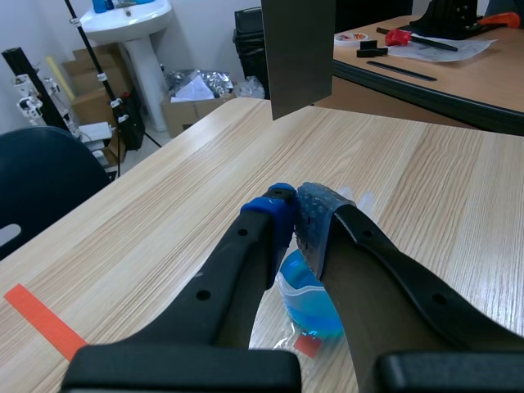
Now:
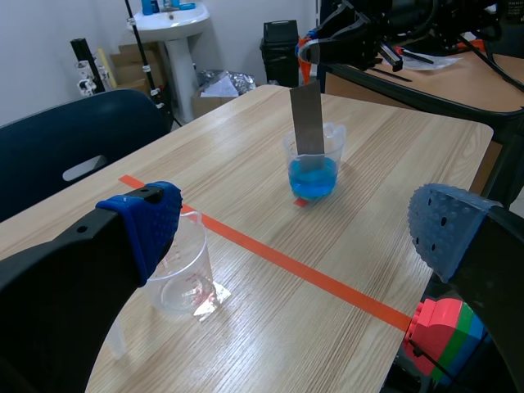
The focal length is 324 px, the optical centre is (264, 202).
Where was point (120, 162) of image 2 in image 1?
[17, 256]
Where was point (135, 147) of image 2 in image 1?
[62, 207]
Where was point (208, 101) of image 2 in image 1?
[180, 106]
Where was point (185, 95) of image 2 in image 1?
[154, 101]
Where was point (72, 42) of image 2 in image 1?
[4, 53]
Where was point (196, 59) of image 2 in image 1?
[162, 59]
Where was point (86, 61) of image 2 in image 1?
[25, 75]
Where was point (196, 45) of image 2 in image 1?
[161, 43]
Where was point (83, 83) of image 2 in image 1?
[24, 102]
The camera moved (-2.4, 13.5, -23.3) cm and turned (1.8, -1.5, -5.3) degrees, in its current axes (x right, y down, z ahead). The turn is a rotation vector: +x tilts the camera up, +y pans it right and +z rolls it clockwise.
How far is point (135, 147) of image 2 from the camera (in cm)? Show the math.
Same point in image 1: (62, 207)
Lens distortion: small
With the camera's turn undone = (62, 207) rotated by (-1.8, 1.5, 5.3) degrees = (73, 199)
Disparity in x = 73 - 135 = -62 px
Pixels from centre = 73 - 264 = -191 px
Depth = (focal length * move right - pixels from centre * move ahead) / disparity = (324 * (-2.4) - (-191) * (-23.3)) / (-62) = (-777.6 - 4450.3) / (-62) = -5227.9 / (-62) = 84.3 cm
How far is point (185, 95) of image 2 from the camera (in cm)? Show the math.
Same point in image 1: (154, 101)
Lens distortion: small
With the camera's turn undone = (154, 101) rotated by (-1.8, 1.5, 5.3) degrees = (173, 104)
Disparity in x = 173 - 185 = -12 px
Pixels from centre = 173 - 264 = -91 px
Depth = (focal length * move right - pixels from centre * move ahead) / disparity = (324 * (-2.4) - (-91) * (-23.3)) / (-12) = (-777.6 - 2120.3) / (-12) = -2897.9 / (-12) = 241.5 cm
